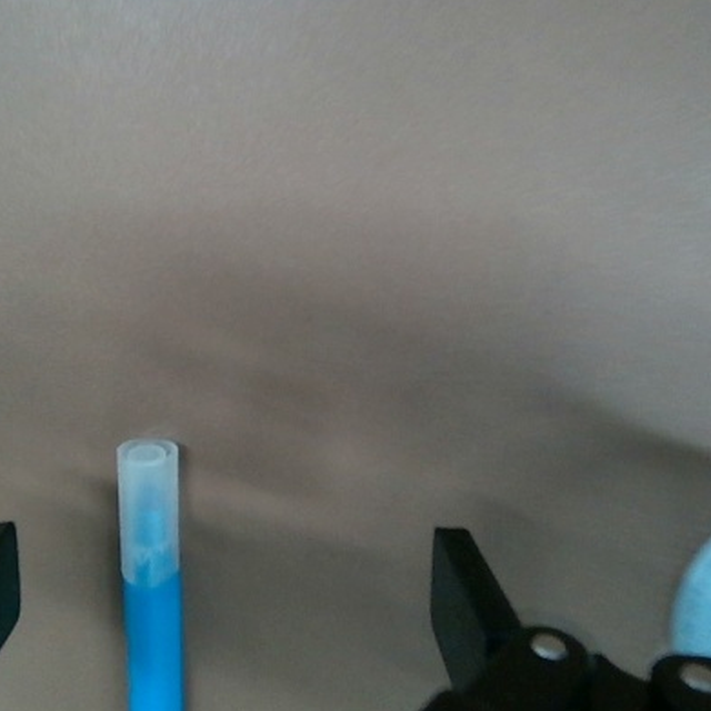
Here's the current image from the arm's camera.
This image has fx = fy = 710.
the blue marker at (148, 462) range from camera:
0.180 m.
L/R of the blue marker w.r.t. gripper:
Left.
Wrist camera up/down from the tool axis toward the blue marker:
Up.
